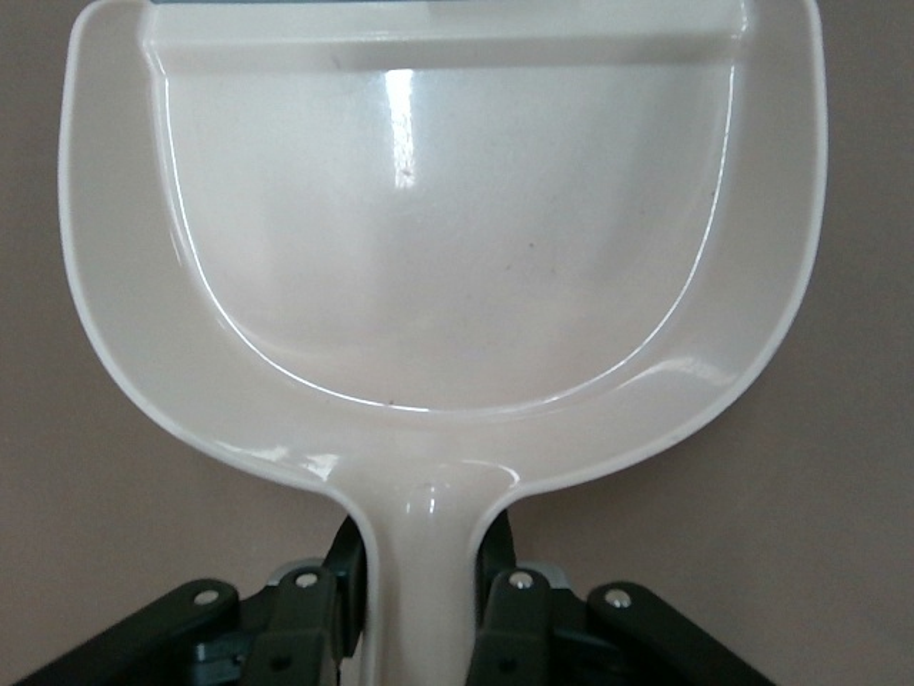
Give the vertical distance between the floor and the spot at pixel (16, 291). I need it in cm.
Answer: 0.0 centimetres.
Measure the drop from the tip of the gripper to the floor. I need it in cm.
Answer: 4.0 centimetres.
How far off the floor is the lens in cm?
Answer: 20.5 centimetres.
